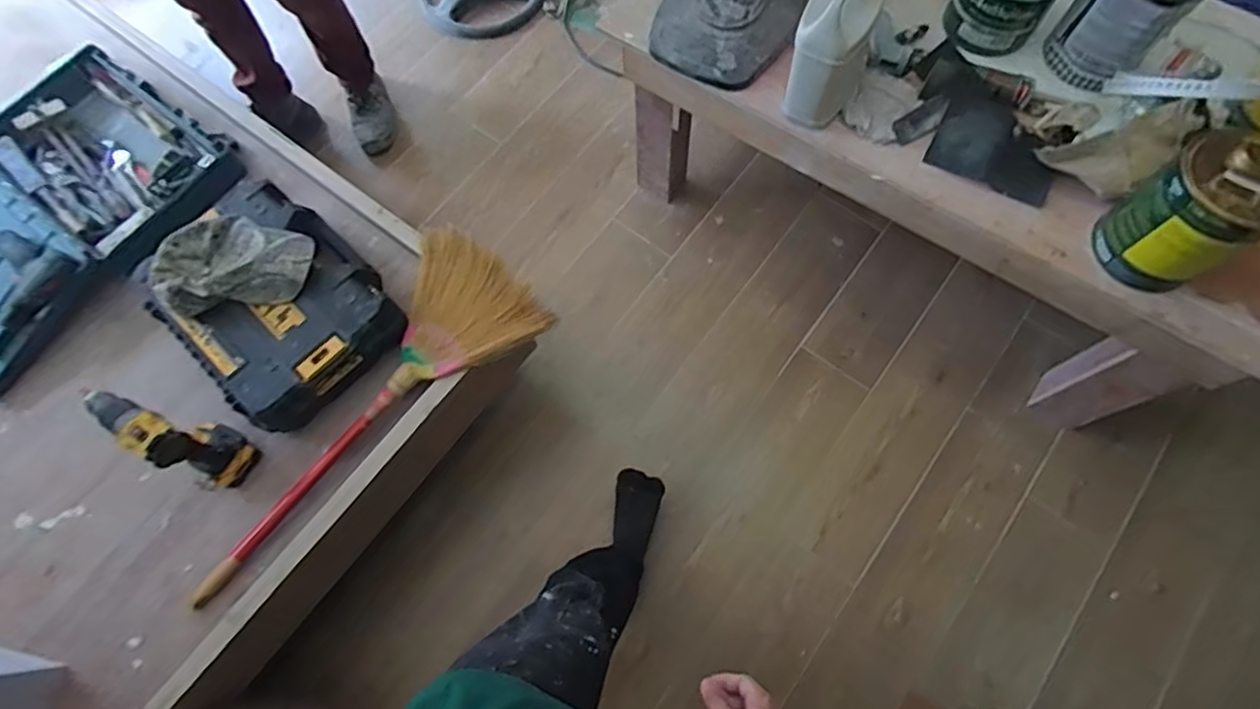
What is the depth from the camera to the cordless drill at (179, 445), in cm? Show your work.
Opposite edges: (84, 403), (259, 462)
Real size across the line of sight ~ 30.0 cm
Apparent size = sqrt((259 - 84)**2 + (462 - 403)**2) = 185 px
Focal length ~ 640 px
Distance = focal length * real size / apparent size = 640 * 30.0 / 185 = 103.8 cm
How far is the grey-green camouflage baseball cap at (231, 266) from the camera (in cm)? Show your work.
Opposite edges: (148, 274), (315, 248)
Real size across the line of sight ~ 30.2 cm
Apparent size = sqrt((315 - 148)**2 + (274 - 248)**2) = 169 px
Distance = focal length * real size / apparent size = 640 * 30.2 / 169 = 114.4 cm
